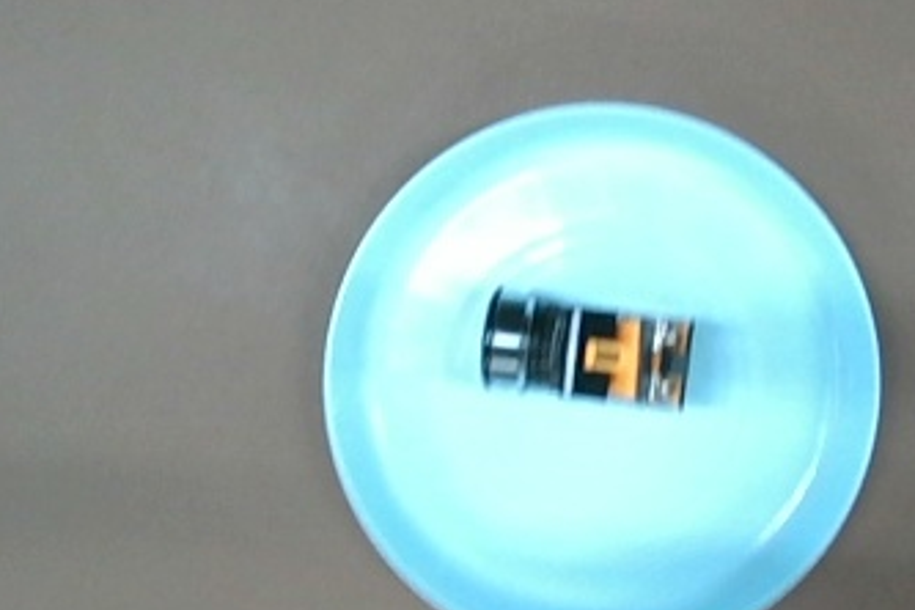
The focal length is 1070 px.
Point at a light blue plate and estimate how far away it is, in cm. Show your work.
Position in the image: (586, 531)
Edge pixels: (325, 383), (877, 383)
Size in pixels = 877 − 325 = 552 px
Actual size ≈ 18.5 cm
Distance = focal length × actual size / size in pixels = 1070 × 18.5 / 552 = 35.9 cm
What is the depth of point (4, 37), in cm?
36.3
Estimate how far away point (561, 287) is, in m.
0.361
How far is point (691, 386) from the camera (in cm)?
36.5
